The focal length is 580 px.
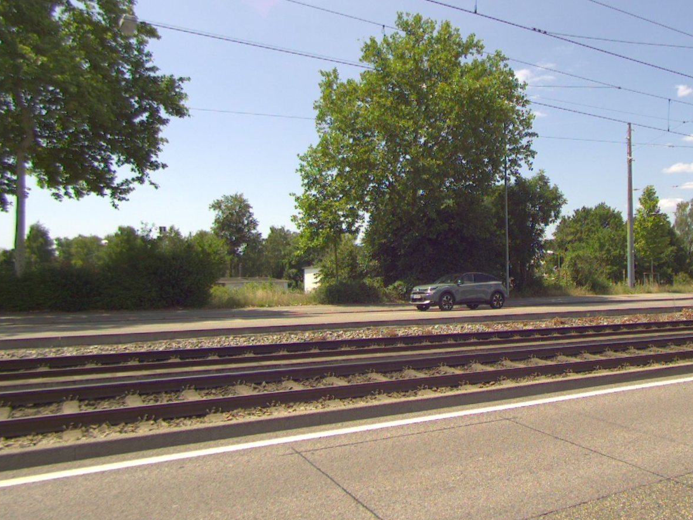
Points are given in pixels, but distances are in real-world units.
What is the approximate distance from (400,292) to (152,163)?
13.3 meters

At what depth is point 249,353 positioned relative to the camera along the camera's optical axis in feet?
31.9

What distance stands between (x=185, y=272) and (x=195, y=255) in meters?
0.93

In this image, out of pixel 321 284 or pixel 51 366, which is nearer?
pixel 51 366

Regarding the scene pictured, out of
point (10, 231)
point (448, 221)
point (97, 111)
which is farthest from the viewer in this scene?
point (448, 221)

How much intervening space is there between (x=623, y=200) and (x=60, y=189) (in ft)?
121

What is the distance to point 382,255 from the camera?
112 feet

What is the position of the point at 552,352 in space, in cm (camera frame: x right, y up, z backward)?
(386, -165, -1044)

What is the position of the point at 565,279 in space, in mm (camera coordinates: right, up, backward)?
(14525, -1266, -36946)

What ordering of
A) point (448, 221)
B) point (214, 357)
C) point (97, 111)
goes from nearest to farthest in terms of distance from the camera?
1. point (214, 357)
2. point (97, 111)
3. point (448, 221)

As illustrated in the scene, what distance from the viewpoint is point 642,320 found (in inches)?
641

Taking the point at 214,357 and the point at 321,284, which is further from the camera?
the point at 321,284

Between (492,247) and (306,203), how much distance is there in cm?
1311

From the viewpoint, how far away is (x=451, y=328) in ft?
43.5

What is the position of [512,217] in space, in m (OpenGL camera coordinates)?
(10.22, 2.50, -34.70)

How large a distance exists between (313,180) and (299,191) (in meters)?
1.07

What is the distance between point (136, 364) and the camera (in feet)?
29.6

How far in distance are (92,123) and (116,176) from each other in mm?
3974

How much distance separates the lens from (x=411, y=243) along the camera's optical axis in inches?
1210

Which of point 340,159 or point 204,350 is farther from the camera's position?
point 340,159

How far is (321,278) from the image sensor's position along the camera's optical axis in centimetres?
2935

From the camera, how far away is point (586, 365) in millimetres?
8802

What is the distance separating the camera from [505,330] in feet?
46.0
